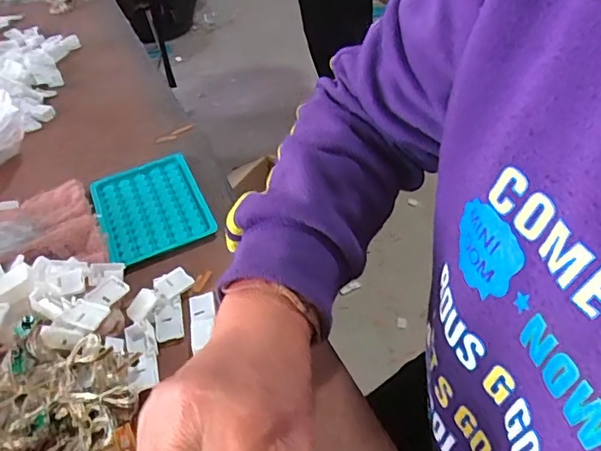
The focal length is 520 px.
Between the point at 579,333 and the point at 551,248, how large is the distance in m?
0.04

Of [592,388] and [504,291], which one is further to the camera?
[504,291]

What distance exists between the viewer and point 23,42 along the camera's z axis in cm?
76.8

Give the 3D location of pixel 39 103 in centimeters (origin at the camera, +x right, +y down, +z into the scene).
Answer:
(-32.3, -15.1, 64.6)

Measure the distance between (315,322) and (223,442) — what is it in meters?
0.10

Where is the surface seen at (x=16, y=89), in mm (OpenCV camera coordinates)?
(-355, -170, 649)

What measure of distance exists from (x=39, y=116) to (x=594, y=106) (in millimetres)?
619

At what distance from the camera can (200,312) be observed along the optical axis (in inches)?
15.32

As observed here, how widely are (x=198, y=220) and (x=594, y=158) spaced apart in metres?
0.34

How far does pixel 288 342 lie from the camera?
263mm

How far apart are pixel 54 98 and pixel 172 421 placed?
0.59 metres

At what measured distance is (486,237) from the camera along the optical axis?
0.782 ft

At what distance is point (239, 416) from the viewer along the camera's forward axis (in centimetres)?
20.3

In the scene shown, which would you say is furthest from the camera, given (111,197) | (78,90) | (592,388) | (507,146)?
(78,90)

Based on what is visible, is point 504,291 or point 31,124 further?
point 31,124

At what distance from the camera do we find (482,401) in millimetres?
261

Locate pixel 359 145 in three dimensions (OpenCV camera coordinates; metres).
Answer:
(0.038, -0.052, 0.338)

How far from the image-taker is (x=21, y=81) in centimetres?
66.0

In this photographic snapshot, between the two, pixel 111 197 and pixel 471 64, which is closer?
pixel 471 64

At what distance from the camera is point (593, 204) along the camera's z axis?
19.3cm

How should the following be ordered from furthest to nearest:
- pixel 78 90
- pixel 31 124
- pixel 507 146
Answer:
1. pixel 78 90
2. pixel 31 124
3. pixel 507 146

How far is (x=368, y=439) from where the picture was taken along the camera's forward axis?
1.036 ft

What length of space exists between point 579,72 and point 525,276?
0.09 m
